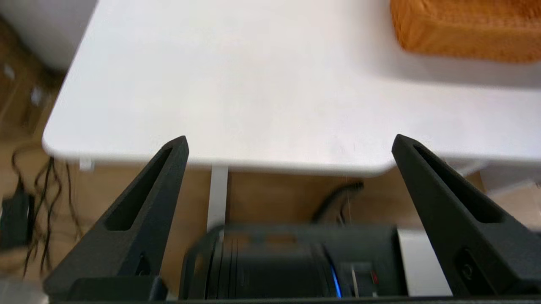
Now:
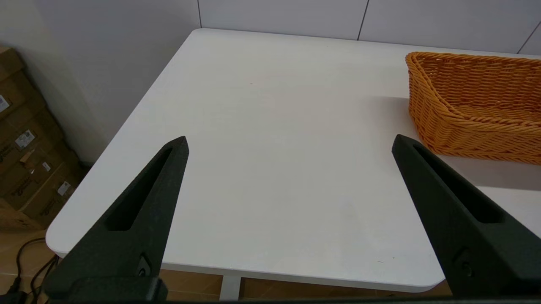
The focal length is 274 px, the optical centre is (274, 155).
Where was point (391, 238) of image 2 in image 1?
[354, 134]
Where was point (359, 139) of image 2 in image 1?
[335, 39]
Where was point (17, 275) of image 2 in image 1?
[21, 179]
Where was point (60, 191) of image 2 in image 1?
[33, 99]
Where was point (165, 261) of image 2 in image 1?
hidden
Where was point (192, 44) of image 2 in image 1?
out of view
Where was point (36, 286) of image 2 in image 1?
[42, 188]
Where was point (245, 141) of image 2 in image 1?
[220, 43]
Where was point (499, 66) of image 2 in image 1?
out of view
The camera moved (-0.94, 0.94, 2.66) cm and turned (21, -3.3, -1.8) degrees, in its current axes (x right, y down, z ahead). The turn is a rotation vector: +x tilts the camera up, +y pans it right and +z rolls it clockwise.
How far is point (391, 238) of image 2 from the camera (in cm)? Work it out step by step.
Match in image 1: (354, 134)
Lens distortion: small
Without the rotation = (354, 134) rotated by (-21, 3.3, 1.8) degrees = (374, 240)
Shift in x = 374 - 391 = -17 px
Pixels from centre = 374 - 274 = 100 px
Depth = (focal length * move right - pixels from centre * move ahead) / shift = (274 * (-0.94) - 100 * 2.66) / (-17) = (-257.56 - 266) / (-17) = -523.56 / (-17) = 30.8 cm
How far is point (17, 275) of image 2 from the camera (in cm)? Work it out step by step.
Match in image 1: (21, 179)
Lens distortion: small
Without the rotation = (21, 179) rotated by (-21, 3.3, 1.8) degrees = (24, 276)
Shift in x = 24 - 17 = 7 px, too small to triangulate
Depth ≈ 83.9 cm
